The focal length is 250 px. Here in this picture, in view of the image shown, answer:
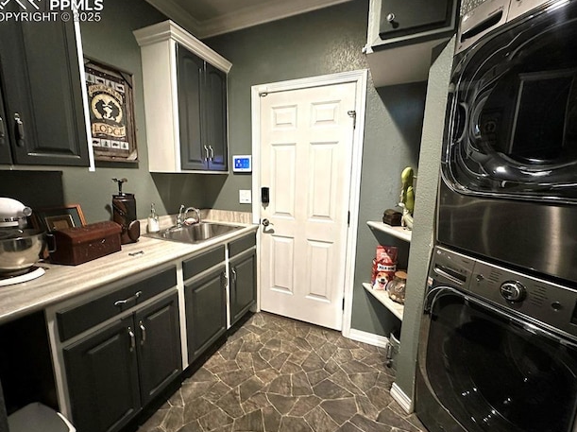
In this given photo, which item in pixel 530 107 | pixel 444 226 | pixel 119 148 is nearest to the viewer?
pixel 530 107

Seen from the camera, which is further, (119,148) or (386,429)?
(119,148)

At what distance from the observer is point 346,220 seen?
203 cm

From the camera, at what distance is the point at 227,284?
1.94m

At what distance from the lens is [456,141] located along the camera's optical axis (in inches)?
41.9

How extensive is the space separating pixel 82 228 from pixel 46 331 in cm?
59

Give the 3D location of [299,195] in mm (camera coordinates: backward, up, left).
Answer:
(-2160, 184, -97)

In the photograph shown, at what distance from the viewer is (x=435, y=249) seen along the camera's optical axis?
1.17 m

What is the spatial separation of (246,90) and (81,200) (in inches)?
61.6

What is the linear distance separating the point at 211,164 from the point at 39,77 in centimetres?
119

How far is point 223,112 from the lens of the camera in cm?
226

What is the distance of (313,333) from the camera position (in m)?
2.19

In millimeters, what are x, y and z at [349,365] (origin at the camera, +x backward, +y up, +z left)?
(-1822, -1101, -451)

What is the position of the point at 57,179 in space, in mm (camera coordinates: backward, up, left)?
(-1433, 218, 1362)

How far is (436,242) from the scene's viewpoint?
1184 millimetres

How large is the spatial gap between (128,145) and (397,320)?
248cm

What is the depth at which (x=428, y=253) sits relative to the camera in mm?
1272

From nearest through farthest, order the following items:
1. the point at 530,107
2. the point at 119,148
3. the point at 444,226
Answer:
the point at 530,107 < the point at 444,226 < the point at 119,148

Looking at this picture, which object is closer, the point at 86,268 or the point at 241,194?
the point at 86,268

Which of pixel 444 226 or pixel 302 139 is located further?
pixel 302 139

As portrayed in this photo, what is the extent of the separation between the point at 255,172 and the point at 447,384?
6.41 ft

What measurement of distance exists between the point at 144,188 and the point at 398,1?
2.02 m

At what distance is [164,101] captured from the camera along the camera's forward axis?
180 cm
